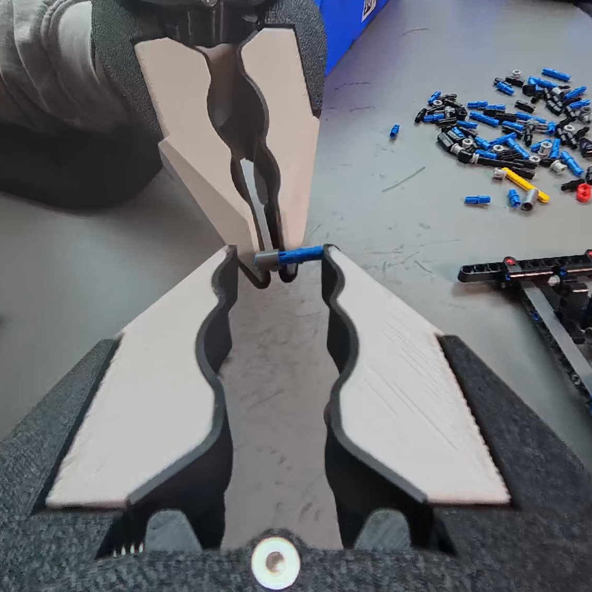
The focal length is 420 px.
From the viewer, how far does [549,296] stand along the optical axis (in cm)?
24.1

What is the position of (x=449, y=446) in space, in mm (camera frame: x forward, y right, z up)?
(72, 25, -25)

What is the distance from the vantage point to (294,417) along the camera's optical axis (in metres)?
0.213

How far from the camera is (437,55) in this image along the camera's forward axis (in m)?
0.416

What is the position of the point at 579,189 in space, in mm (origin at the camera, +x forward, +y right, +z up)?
(298, 195, 74)

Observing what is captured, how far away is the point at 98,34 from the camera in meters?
0.153

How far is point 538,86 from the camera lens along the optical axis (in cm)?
37.6

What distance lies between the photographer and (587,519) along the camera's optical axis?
0.062m

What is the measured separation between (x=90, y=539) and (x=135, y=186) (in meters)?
0.292

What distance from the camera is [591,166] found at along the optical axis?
1.017ft

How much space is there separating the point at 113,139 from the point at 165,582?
33.8 centimetres

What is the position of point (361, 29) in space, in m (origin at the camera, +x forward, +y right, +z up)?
(0.435, 0.067, 0.275)

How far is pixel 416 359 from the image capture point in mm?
90

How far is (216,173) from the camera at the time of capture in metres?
0.152
